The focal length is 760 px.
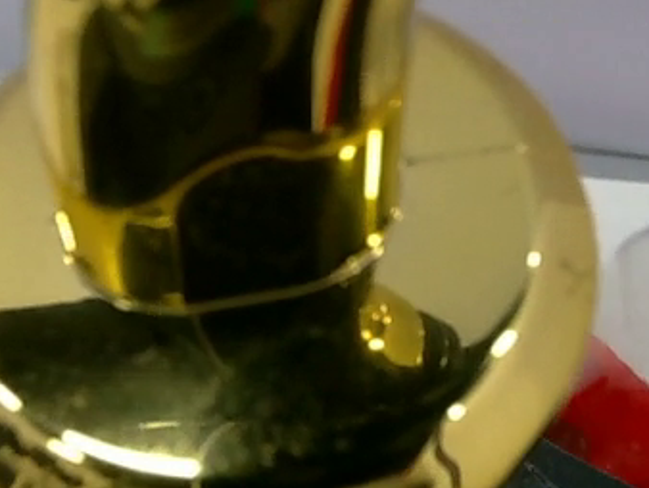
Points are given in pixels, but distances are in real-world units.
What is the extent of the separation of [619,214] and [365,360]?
1.474 ft

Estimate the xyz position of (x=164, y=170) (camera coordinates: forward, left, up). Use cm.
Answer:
(6.3, 1.3, 0.6)

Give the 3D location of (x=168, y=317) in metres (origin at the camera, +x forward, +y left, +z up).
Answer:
(0.066, 0.014, -0.006)

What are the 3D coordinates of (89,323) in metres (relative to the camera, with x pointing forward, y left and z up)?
(0.065, 0.020, -0.007)

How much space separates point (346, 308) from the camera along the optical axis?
68mm

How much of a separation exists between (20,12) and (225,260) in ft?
1.382

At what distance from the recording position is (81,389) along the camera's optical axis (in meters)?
0.062

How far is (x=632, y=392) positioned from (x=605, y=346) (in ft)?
0.052

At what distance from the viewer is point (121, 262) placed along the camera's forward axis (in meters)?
0.066

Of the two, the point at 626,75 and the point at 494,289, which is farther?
the point at 626,75

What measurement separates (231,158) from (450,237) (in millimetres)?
23

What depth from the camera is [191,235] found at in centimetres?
6.5

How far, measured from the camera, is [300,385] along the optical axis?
6.4cm

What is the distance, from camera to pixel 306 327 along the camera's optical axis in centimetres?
6.6

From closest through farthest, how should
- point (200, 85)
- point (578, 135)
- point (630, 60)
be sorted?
point (200, 85), point (630, 60), point (578, 135)

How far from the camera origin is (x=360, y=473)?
63 millimetres

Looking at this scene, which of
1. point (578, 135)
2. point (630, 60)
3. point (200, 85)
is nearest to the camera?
point (200, 85)

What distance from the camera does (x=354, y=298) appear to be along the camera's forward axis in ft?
0.225

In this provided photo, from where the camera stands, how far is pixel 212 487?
0.060 m

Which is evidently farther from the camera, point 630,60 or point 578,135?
point 578,135

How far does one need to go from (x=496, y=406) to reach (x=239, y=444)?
24 mm
